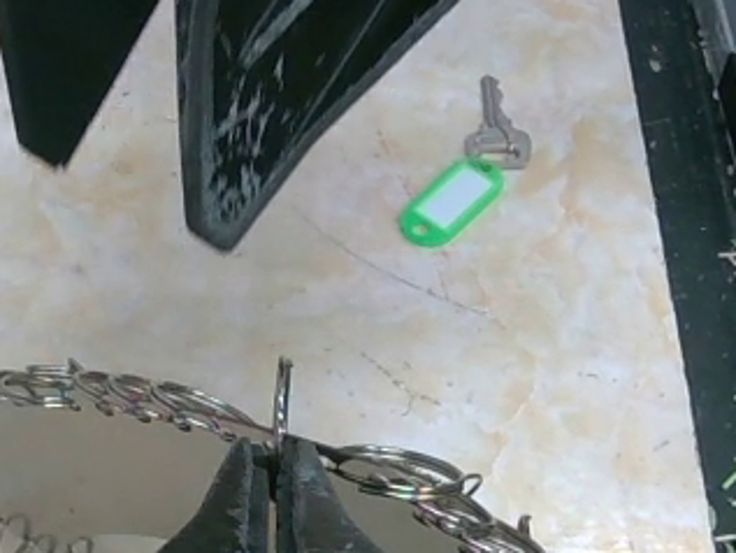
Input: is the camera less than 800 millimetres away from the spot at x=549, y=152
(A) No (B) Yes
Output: (B) Yes
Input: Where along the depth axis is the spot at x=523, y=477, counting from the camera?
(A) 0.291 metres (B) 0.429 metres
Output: (A) 0.291 metres
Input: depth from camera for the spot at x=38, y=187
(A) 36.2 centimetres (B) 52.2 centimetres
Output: (A) 36.2 centimetres
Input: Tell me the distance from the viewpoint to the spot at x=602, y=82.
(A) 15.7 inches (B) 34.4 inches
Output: (A) 15.7 inches
